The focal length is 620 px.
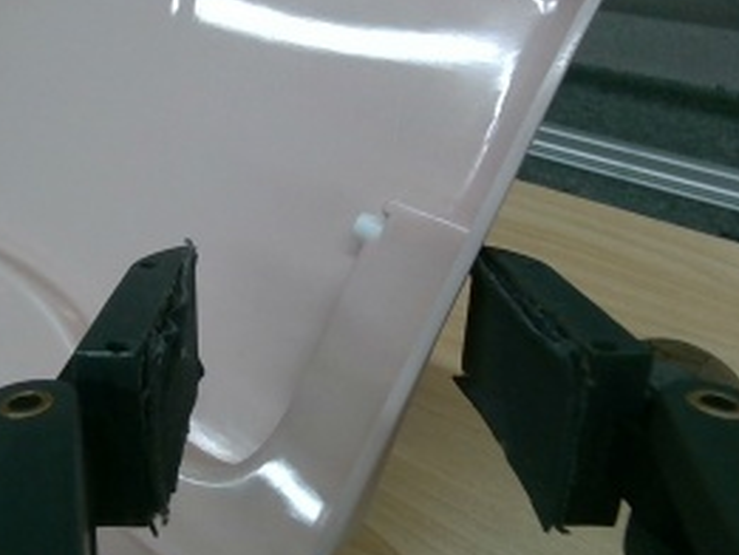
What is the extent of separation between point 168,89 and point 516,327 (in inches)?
4.84

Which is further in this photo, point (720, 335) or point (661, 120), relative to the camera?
point (661, 120)

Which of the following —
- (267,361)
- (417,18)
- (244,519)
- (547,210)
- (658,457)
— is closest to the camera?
(658,457)

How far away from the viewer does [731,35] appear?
50.78 inches

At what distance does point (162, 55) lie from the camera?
0.544 ft

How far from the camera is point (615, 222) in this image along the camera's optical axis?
0.30 metres

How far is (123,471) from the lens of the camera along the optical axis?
6.9cm

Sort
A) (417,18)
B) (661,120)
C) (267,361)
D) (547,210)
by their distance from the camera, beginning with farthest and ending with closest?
(661,120) > (547,210) > (417,18) > (267,361)

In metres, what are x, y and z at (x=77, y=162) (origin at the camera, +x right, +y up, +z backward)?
(-0.082, 0.032, -0.164)

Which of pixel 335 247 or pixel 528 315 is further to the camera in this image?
pixel 335 247

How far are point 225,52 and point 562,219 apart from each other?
0.629ft

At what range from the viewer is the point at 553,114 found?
119.9 centimetres

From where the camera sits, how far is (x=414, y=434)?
243mm

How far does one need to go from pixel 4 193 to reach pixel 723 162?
1.17m

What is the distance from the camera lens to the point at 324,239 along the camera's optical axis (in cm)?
14.2

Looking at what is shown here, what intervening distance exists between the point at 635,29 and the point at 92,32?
4.539ft

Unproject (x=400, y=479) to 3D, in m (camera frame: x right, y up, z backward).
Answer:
(0.011, -0.074, -0.233)

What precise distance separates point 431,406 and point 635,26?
52.44 inches

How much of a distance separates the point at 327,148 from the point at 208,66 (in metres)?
0.04

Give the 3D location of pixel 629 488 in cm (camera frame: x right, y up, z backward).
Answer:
(2.9, -2.4, -7.5)

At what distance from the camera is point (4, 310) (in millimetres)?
151

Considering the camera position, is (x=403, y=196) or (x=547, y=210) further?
(x=547, y=210)

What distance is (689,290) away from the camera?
0.28 m
